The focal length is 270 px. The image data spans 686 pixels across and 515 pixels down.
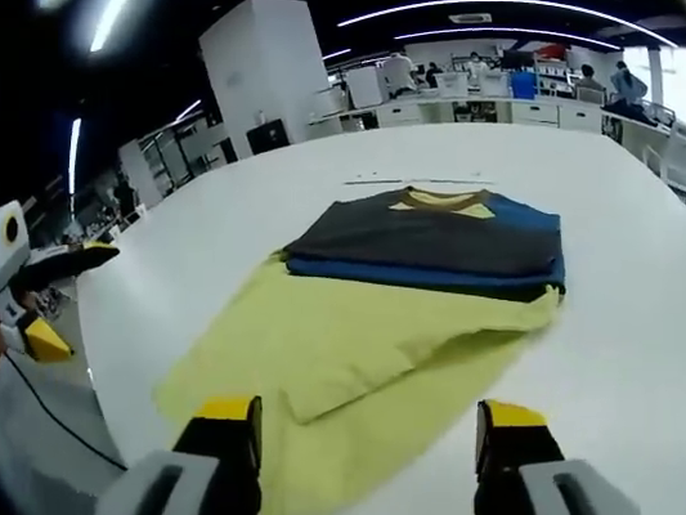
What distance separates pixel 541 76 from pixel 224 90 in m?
5.890

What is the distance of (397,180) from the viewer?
473 mm

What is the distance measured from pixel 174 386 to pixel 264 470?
144mm

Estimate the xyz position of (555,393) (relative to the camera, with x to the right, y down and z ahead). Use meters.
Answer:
(0.136, 0.086, 0.118)

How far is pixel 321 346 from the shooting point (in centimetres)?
21.4

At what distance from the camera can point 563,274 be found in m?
0.177

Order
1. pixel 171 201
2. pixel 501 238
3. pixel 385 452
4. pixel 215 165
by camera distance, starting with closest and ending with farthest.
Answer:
1. pixel 385 452
2. pixel 501 238
3. pixel 171 201
4. pixel 215 165

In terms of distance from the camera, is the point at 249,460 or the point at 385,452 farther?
the point at 385,452

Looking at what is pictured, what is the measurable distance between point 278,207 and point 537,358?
19.41 inches

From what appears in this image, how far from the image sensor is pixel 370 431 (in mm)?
144

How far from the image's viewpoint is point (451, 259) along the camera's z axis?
248mm

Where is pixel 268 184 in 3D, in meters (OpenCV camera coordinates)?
(-0.209, -0.204, 0.719)

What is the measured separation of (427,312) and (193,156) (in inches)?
274.39

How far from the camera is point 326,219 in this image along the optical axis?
1.313 ft

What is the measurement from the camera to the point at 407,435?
0.442 feet

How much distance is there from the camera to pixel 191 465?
1.99 inches

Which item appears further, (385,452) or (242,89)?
(242,89)

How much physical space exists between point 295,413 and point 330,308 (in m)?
0.106

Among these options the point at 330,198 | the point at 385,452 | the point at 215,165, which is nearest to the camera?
the point at 385,452

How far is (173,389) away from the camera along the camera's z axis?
21.1cm

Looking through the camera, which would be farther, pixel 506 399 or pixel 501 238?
pixel 501 238

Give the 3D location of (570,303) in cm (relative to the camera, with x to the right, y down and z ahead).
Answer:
(19.1, 3.5, 16.7)

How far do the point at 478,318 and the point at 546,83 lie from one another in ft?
21.087
